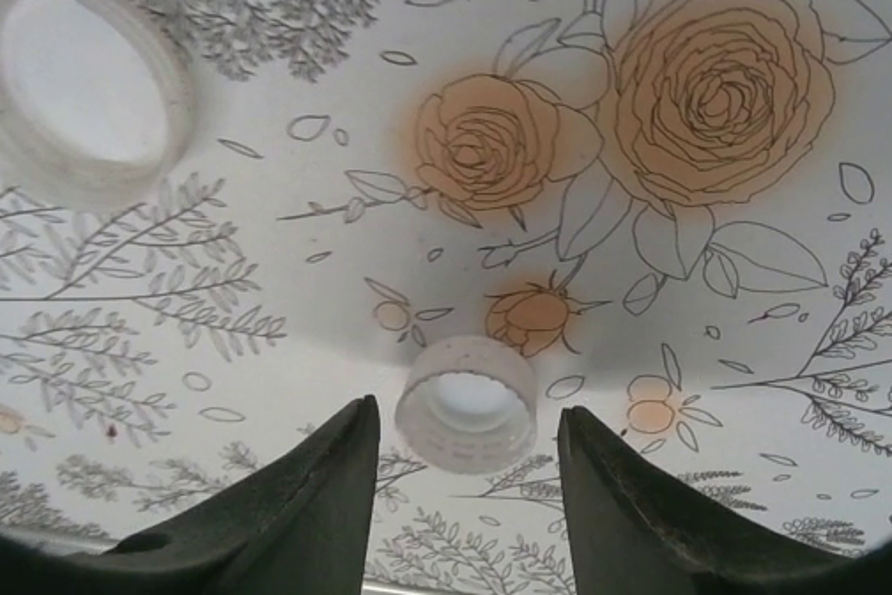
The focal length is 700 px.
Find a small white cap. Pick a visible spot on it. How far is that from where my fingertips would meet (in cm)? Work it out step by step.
Where the fingertips would meet: at (466, 416), depth ≈ 14.9 cm
Small white cap: at (468, 401), depth ≈ 15.2 cm
Forward = object depth - fingertip depth = 15.2 - 14.9 = 0.3 cm
Right of the fingertips ≈ 0.0 cm
Down from the fingertips ≈ -0.3 cm
Distance = √(forward² + right² + down²) = √(0.3² + 0.0² + (-0.3)²) = 0.4 cm
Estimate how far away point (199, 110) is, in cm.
13.2
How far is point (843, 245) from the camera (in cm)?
13.3
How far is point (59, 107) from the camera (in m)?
0.132
